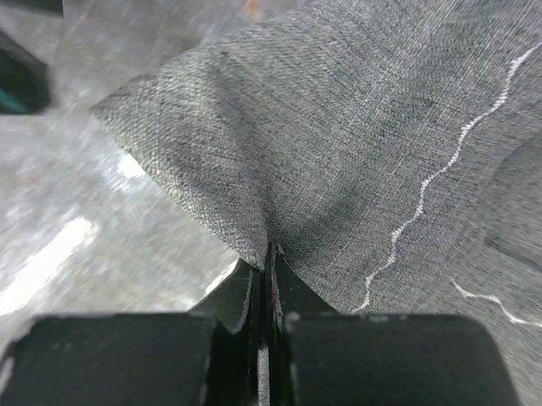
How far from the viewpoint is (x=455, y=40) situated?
0.122 metres

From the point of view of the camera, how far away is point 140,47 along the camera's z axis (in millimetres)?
141

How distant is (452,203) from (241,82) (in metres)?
0.095

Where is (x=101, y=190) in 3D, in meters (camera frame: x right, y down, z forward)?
(-0.082, -0.006, 0.162)

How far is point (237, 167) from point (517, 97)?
10.4 cm

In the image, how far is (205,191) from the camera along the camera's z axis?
114mm

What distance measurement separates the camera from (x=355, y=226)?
0.141 metres

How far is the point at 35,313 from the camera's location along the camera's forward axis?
0.190 m

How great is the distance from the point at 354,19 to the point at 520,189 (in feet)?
0.301

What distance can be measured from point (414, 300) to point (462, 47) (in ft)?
0.334

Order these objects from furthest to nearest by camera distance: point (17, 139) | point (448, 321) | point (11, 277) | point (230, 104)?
point (11, 277)
point (17, 139)
point (230, 104)
point (448, 321)

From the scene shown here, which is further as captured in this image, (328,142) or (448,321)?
(328,142)

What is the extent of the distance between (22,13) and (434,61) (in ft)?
0.563

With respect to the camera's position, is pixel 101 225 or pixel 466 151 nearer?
pixel 466 151

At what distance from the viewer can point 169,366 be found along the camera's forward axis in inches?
1.21

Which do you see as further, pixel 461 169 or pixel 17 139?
pixel 17 139

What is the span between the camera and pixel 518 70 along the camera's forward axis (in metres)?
0.119

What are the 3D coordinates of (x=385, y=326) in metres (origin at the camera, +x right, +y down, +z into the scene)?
(0.011, 0.012, 0.033)

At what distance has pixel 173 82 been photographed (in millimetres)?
107

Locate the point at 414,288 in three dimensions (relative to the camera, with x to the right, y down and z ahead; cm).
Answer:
(6.2, 3.7, 14.5)

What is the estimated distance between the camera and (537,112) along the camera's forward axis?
4.80 inches

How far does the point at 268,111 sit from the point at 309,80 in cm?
1.9

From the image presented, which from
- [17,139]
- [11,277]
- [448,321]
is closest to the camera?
[448,321]
